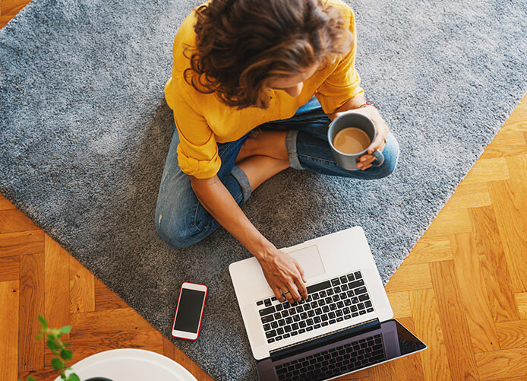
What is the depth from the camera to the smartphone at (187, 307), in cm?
114.8
